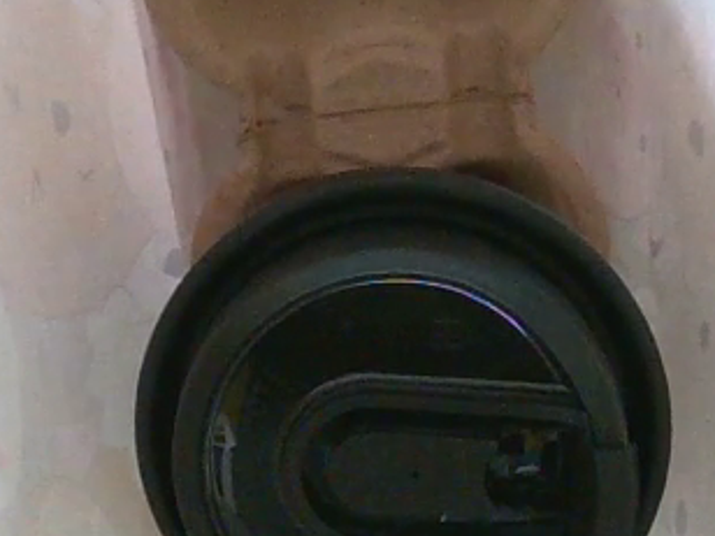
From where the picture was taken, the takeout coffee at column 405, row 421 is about 13.7 cm away.
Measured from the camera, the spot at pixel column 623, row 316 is 14.3 cm away.
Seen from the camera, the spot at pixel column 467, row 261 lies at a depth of 13.7 cm.
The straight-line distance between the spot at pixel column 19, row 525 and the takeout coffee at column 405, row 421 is 6.3 cm.
